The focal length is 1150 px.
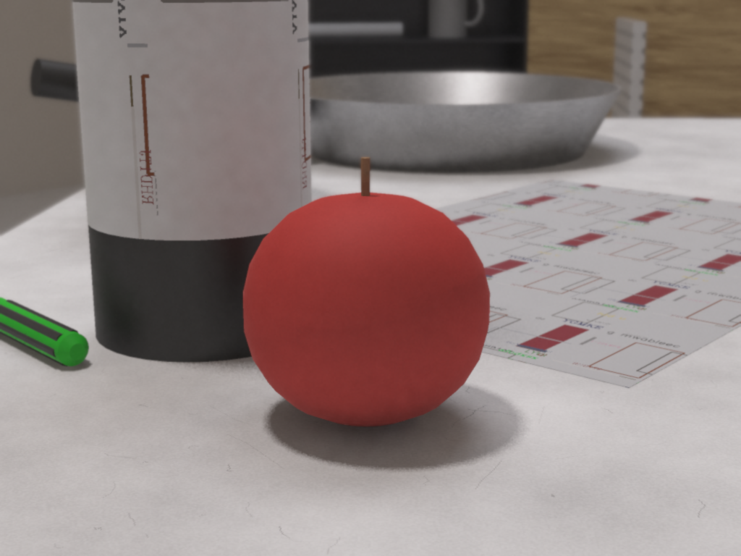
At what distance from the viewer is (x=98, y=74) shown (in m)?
0.355

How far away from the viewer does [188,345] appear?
1.203 ft

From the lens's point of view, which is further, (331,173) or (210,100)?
(331,173)

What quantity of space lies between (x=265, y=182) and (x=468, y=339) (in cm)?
10.0

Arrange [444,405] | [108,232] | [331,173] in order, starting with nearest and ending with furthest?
[444,405] → [108,232] → [331,173]

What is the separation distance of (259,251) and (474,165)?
0.425m

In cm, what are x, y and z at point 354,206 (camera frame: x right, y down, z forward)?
(-0.4, -1.9, 29.9)

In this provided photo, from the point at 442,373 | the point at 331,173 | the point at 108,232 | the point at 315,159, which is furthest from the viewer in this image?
the point at 315,159

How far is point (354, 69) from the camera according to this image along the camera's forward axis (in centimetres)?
223.0

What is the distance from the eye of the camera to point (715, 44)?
398.2cm

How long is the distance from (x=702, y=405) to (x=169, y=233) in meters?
0.168

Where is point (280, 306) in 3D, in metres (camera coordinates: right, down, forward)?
(-0.023, 0.007, 0.290)

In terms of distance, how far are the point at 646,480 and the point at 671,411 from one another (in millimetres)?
49

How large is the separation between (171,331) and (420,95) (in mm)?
574

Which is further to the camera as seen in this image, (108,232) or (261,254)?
(108,232)

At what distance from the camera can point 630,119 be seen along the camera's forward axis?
0.978 m

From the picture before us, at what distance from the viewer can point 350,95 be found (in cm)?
88.5

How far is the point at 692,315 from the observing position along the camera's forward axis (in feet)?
1.362

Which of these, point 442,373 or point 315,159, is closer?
point 442,373

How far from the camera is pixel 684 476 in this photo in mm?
282

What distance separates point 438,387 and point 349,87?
2.024 feet

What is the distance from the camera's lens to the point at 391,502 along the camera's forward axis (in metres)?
0.269

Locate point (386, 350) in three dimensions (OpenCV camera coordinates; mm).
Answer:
(4, 18, 284)
